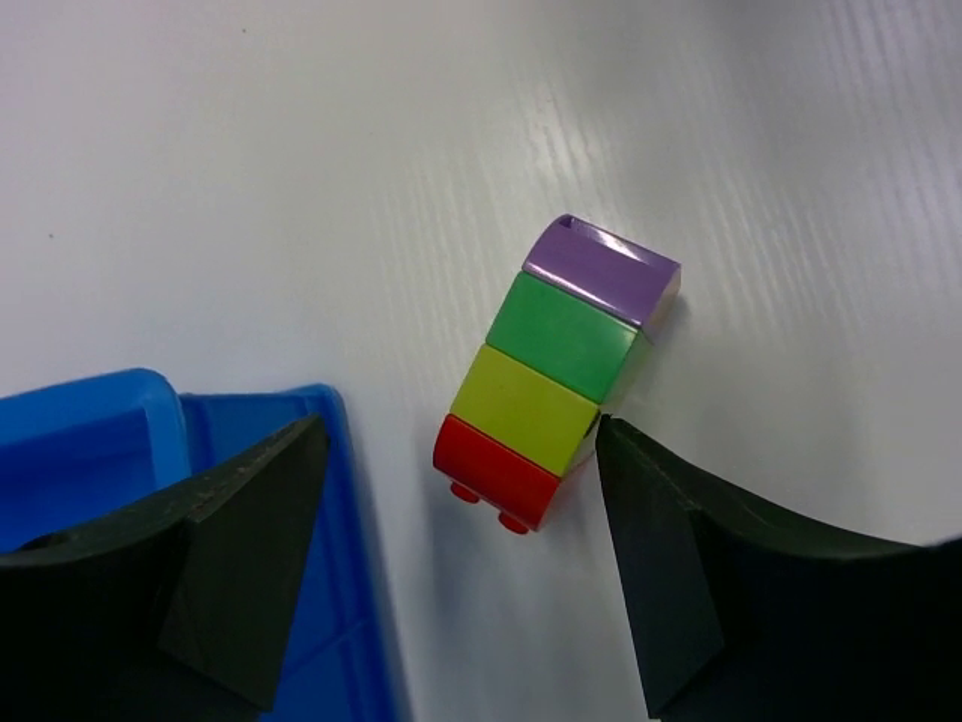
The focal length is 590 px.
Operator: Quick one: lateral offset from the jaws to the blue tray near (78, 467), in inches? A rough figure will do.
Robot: Best guess: 7 inches to the left.
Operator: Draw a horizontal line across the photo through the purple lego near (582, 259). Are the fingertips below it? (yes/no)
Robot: Yes.
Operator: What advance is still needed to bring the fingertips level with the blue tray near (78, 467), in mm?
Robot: The blue tray near (78, 467): 47 millimeters.
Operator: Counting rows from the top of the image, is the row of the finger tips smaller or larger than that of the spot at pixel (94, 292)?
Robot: The row number is larger for the finger tips.
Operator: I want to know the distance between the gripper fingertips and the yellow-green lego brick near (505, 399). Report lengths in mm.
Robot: Around 18 millimeters to the yellow-green lego brick near (505, 399).
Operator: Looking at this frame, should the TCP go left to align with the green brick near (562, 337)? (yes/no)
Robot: no
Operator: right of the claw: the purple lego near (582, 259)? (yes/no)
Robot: yes
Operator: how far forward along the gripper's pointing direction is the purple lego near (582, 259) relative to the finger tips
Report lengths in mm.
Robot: Approx. 25 millimeters.
